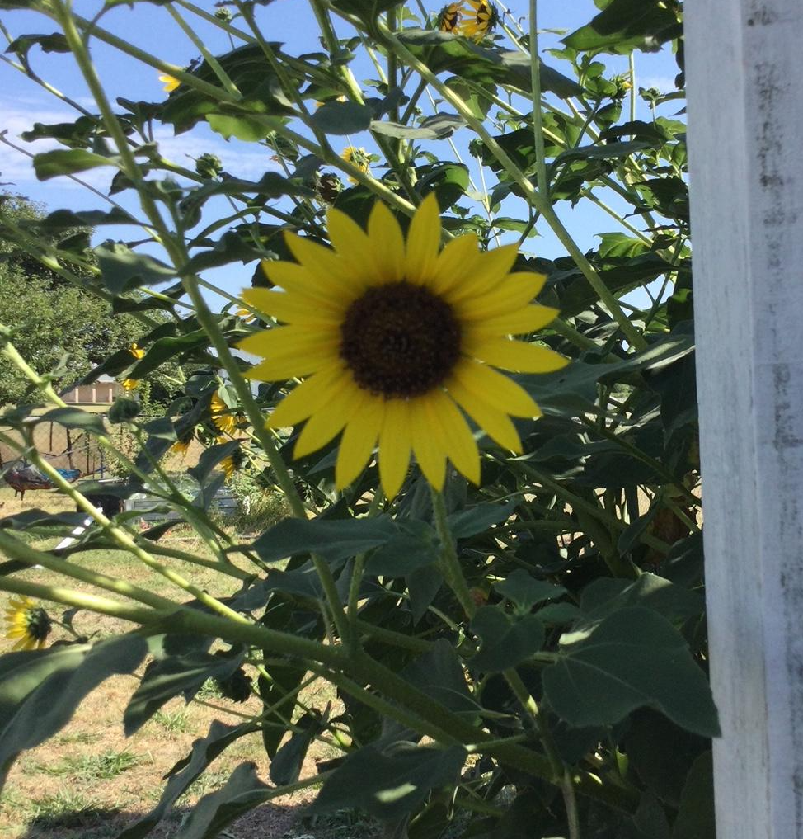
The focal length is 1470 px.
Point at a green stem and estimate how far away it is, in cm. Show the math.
Position in the image: (451, 556)
Edges: (431, 486), (467, 617)
Span in pixels = sqrt((467 - 431)**2 + (617 - 486)**2) = 136 px
Physical span ~ 4.7 cm
Distance = focal length * physical span / span in pixels = 1470 * 4.7 / 136 = 50.8 cm
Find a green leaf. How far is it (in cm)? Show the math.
Position in the image: (629, 674)
Edges: (548, 667), (709, 687)
Span in pixels = sqrt((709 - 548)**2 + (687 - 667)**2) = 162 px
Physical span ~ 5.2 cm
Distance = focal length * physical span / span in pixels = 1470 * 5.2 / 162 = 47.2 cm
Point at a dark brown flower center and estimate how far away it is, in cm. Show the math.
Position in the image: (400, 340)
Edges: (342, 337), (459, 343)
Span in pixels = sqrt((459 - 342)**2 + (343 - 337)**2) = 117 px
Physical span ~ 3.9 cm
Distance = focal length * physical span / span in pixels = 1470 * 3.9 / 117 = 49.0 cm
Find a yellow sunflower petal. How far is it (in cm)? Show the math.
Position in the image: (514, 355)
Edges: (464, 346), (567, 363)
Span in pixels = sqrt((567 - 464)**2 + (363 - 346)**2) = 104 px
Physical span ~ 3.3 cm
Distance = focal length * physical span / span in pixels = 1470 * 3.3 / 104 = 46.6 cm
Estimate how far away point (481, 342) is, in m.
0.480
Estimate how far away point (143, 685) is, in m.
0.555
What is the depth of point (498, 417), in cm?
46.4
